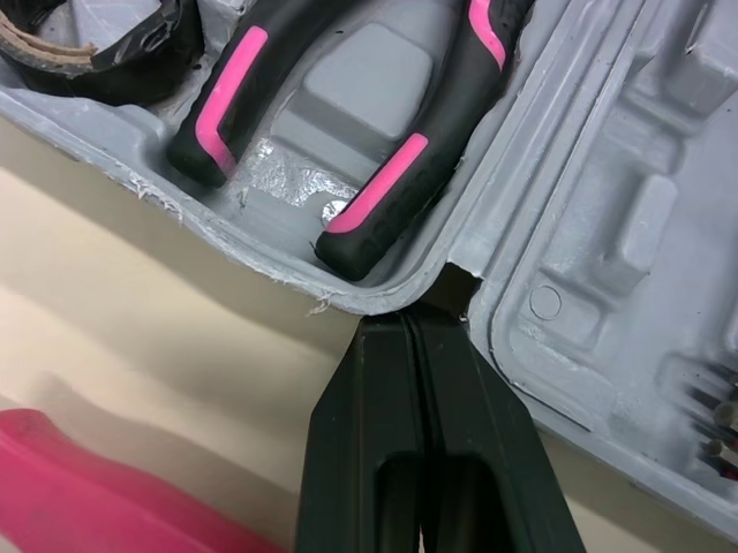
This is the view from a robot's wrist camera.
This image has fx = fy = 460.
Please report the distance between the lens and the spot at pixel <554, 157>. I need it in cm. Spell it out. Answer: nine centimetres
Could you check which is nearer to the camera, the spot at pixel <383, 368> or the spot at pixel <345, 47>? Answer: the spot at pixel <383, 368>
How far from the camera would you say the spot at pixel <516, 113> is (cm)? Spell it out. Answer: nine centimetres
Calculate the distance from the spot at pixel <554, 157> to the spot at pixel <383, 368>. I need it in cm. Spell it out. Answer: six centimetres
